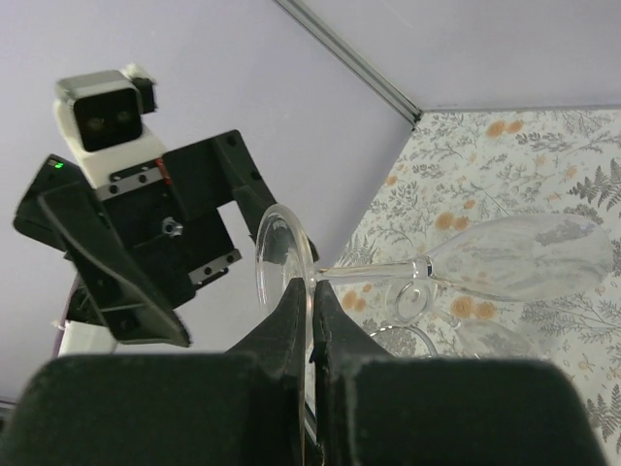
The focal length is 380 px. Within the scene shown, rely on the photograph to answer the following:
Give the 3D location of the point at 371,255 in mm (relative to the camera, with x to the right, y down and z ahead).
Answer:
(127, 41, 846)

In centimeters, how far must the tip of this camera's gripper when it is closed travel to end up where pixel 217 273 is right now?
15.9

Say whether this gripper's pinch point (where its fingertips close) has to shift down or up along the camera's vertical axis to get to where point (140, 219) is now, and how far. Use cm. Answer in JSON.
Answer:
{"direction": "up", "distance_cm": 3.1}

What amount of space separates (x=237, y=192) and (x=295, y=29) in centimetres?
68.3

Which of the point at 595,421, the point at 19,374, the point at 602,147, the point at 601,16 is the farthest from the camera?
the point at 19,374

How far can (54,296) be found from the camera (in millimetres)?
769

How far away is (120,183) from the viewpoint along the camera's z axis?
252 mm

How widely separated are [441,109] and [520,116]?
22.6 centimetres

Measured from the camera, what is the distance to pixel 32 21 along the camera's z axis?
0.640 m

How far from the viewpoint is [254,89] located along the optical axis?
82.1cm

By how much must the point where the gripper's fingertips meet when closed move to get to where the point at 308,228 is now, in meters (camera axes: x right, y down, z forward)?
(-0.014, -0.041, 0.820)

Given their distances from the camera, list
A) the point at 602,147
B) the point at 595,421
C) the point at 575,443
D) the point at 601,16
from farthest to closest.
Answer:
the point at 602,147 > the point at 601,16 > the point at 595,421 > the point at 575,443

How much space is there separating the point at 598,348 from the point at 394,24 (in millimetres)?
600

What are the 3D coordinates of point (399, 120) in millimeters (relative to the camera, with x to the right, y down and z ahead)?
(223, -304, 990)

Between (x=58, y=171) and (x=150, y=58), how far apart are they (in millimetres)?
543

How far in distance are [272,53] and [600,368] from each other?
78.8cm

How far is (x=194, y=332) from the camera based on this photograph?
0.924 meters

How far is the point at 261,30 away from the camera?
0.793 meters

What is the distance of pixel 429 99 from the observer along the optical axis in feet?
2.876

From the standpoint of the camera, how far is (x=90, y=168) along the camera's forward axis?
25.1cm

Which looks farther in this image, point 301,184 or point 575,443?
point 301,184

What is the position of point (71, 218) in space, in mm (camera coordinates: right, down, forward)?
(-138, -11, 214)

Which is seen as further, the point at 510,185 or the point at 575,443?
the point at 510,185

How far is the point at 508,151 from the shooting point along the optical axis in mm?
674

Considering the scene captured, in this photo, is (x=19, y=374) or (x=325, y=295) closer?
(x=325, y=295)

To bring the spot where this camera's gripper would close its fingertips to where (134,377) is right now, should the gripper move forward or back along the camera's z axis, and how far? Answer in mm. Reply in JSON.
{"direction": "back", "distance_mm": 116}

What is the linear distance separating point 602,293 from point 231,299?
73.8 centimetres
